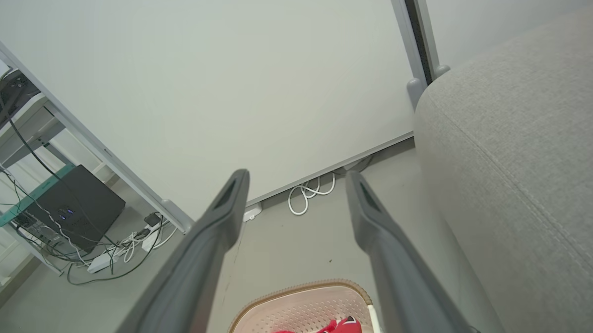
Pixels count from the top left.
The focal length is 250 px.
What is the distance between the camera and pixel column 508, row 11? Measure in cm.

About 56.2cm.

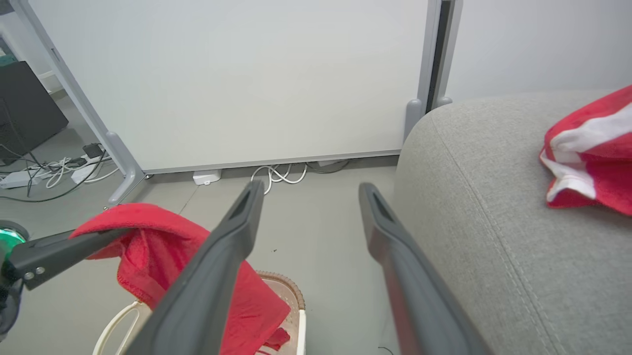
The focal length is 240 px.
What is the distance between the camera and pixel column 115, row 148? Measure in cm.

About 78.4cm.

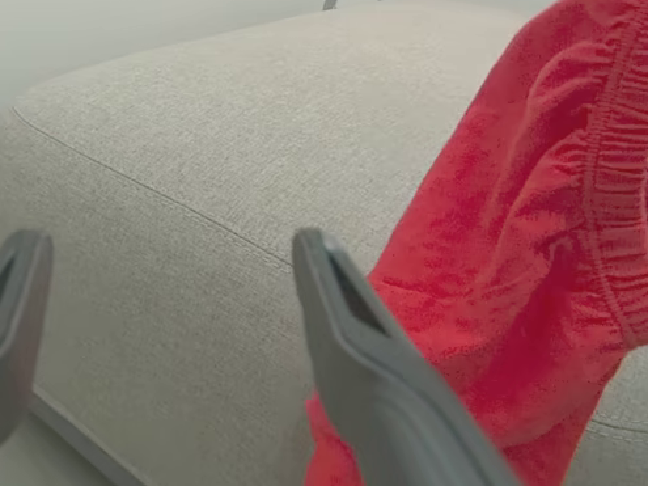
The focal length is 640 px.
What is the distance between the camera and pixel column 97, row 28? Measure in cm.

About 86.9cm.

